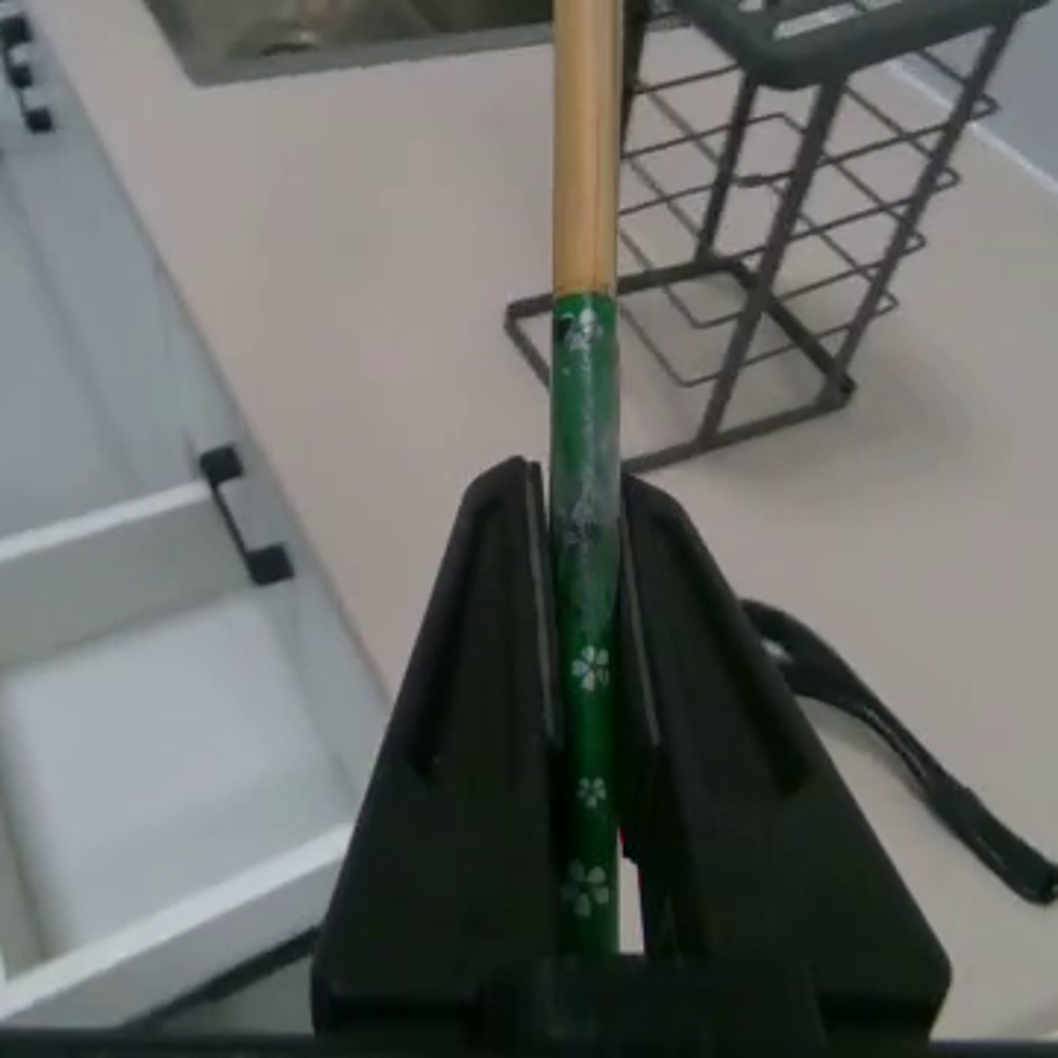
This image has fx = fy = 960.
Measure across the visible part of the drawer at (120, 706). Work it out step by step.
True span ≈ 34.5 cm
Opposite edges: (83, 517), (178, 993)
Apparent span = √((178 − 83)² + (993 − 517)²) = 485 px
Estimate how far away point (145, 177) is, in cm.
53.8
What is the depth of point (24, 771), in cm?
74.0
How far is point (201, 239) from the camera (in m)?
0.51
